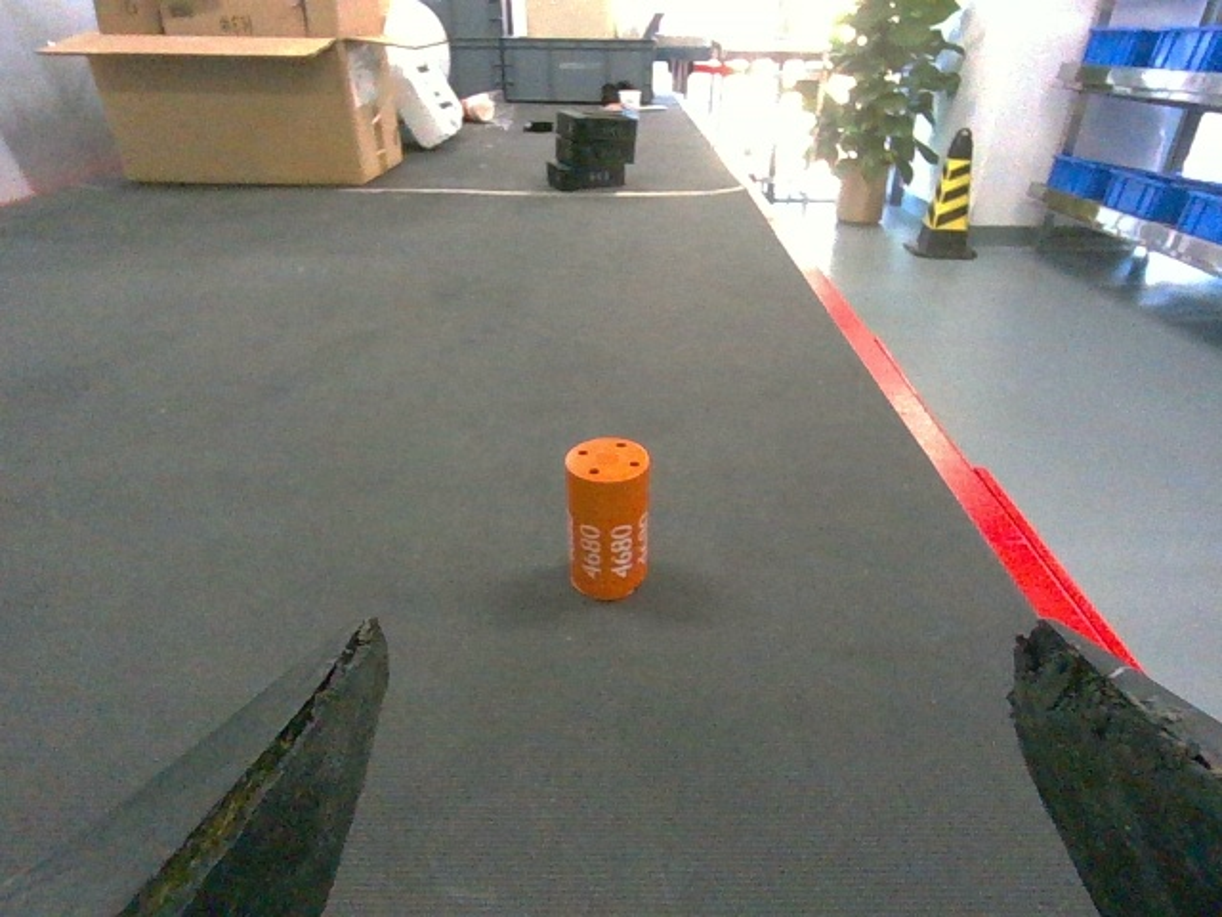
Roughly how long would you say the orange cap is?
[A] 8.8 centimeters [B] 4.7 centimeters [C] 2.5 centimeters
A
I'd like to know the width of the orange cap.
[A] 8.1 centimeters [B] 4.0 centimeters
B
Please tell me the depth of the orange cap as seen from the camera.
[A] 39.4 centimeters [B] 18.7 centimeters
A
